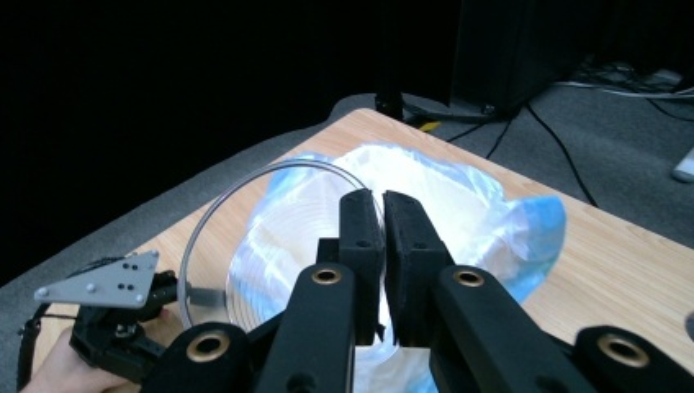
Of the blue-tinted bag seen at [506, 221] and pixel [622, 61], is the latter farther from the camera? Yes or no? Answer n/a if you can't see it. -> Yes.
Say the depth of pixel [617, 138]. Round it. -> 1.4 meters or so.
